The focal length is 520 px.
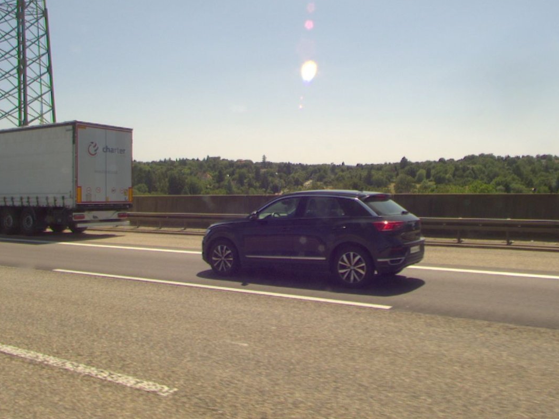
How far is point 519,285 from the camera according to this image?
8456mm

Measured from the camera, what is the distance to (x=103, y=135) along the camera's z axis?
18.4 m

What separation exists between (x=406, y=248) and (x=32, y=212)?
636 inches

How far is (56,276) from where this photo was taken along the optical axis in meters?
9.73

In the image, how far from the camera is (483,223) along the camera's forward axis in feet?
47.0

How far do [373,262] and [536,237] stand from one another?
8.88 metres

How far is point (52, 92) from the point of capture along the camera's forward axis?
7107 centimetres

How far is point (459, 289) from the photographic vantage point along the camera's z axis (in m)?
8.19

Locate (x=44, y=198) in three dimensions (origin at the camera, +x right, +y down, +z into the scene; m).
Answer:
(-8.61, -0.37, 19.07)

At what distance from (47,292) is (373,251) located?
16.8ft

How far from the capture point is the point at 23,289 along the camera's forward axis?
848 centimetres

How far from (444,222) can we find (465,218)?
1.25 m

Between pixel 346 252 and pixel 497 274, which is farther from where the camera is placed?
pixel 497 274

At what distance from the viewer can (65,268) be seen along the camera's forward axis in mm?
10827

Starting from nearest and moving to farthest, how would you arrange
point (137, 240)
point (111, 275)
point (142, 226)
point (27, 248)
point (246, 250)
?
point (246, 250) → point (111, 275) → point (27, 248) → point (137, 240) → point (142, 226)

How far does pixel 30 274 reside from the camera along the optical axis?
9980mm

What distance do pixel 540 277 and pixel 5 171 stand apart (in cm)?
1919

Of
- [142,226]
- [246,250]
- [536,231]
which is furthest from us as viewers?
[142,226]

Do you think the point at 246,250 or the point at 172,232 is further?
the point at 172,232

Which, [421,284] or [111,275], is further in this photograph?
[111,275]

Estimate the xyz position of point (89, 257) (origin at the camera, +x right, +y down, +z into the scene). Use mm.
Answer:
(-4573, 1119, 12564)

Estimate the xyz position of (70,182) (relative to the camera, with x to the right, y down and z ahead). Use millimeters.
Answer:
(-7351, -922, 18293)

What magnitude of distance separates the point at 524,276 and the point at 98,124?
14527mm
